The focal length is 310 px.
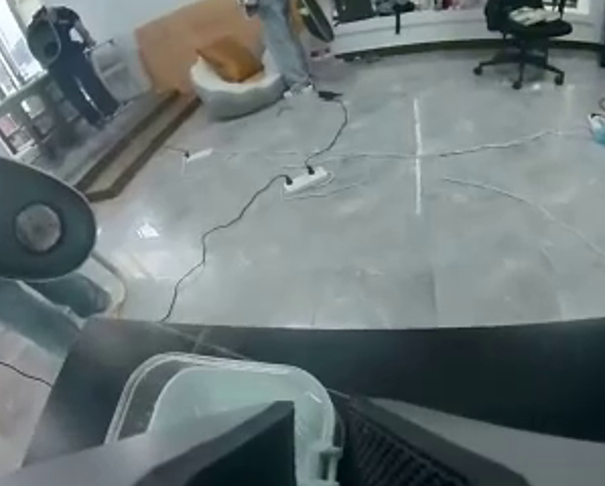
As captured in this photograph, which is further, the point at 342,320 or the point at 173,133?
the point at 173,133

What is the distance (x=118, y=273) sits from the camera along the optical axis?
56.08 inches

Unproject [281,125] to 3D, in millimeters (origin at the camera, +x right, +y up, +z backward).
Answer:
(-155, 844, -2099)

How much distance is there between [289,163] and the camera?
1709 millimetres

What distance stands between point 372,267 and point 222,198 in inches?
37.88

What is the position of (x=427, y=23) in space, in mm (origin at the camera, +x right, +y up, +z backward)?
(1152, 2056, -2358)

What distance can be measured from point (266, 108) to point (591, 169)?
2.255 metres

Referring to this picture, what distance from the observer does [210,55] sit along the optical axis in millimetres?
2377

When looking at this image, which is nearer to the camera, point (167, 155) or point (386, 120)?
point (386, 120)

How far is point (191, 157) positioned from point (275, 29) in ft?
3.918

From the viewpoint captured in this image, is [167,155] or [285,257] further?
[167,155]

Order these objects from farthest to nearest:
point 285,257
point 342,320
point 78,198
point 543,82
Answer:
point 543,82
point 285,257
point 342,320
point 78,198

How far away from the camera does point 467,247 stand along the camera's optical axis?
102.1cm

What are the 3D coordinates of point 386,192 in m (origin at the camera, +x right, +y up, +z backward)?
(0.379, 0.230, -1.334)

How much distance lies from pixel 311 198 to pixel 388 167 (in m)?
0.413

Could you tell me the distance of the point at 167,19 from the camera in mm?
2613

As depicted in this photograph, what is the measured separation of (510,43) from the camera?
1.949 m

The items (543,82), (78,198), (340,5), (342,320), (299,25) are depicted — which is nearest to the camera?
(78,198)

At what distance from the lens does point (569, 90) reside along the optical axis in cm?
156.0

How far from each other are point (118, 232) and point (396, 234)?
1.613m

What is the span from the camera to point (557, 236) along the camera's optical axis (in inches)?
36.48

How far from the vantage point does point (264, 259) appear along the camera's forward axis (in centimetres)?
125.4

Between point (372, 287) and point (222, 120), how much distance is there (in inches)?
83.86
